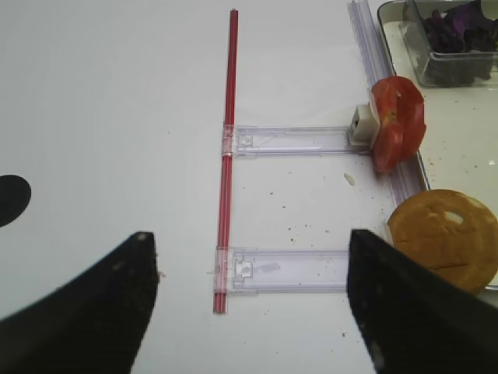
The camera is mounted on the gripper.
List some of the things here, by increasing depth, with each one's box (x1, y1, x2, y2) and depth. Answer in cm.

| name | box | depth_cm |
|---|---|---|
| brown round patty | [388, 189, 498, 293] | 28.6 |
| red rod | [213, 9, 238, 313] | 31.7 |
| clear plastic strip | [215, 248, 349, 293] | 33.2 |
| red tomato slice | [372, 76, 426, 172] | 35.6 |
| clear plastic strip | [348, 0, 429, 206] | 37.3 |
| black round object | [0, 175, 31, 227] | 38.5 |
| white cutting board | [383, 22, 498, 216] | 39.1 |
| clear plastic container | [400, 0, 498, 87] | 40.6 |
| clear plastic strip | [232, 126, 370, 157] | 40.8 |
| purple lettuce | [423, 0, 498, 86] | 43.1 |

